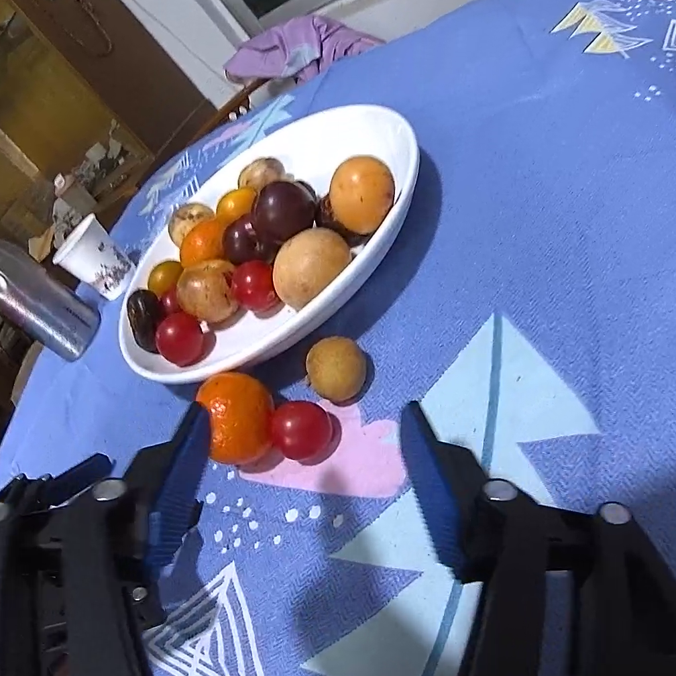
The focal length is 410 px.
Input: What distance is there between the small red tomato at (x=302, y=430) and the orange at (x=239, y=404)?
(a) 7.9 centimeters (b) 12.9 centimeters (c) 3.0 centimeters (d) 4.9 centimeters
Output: c
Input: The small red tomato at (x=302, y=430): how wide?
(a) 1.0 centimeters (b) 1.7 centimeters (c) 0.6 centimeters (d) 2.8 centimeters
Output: d
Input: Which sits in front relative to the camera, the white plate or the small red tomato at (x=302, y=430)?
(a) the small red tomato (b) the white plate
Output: a
